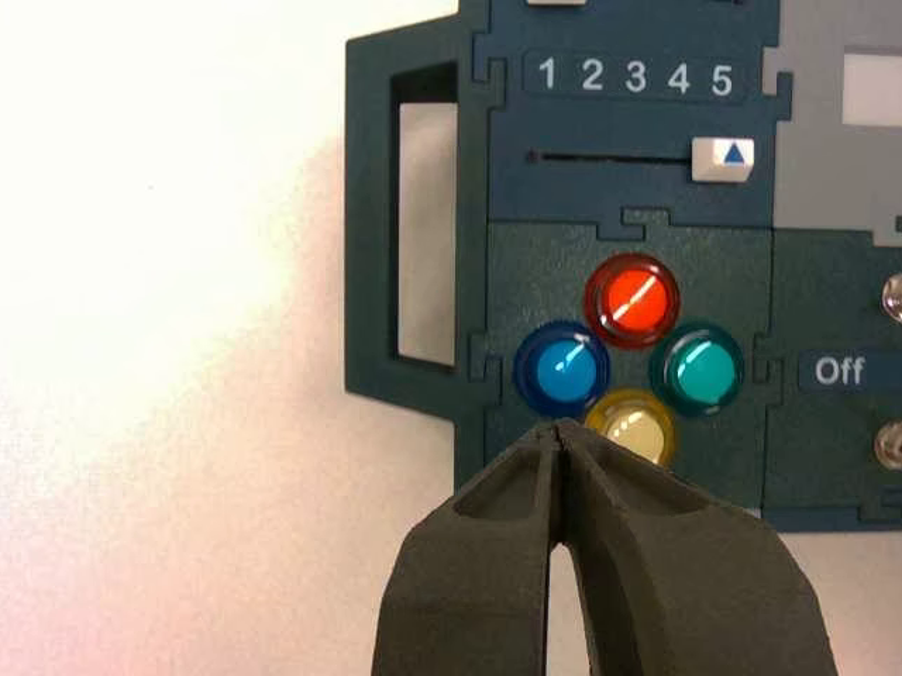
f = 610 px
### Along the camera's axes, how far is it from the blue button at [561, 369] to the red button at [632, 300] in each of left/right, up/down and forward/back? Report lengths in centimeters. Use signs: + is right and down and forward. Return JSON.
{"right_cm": 2.3, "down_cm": -2.3, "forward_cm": 0.1}

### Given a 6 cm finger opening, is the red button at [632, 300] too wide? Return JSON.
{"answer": false}

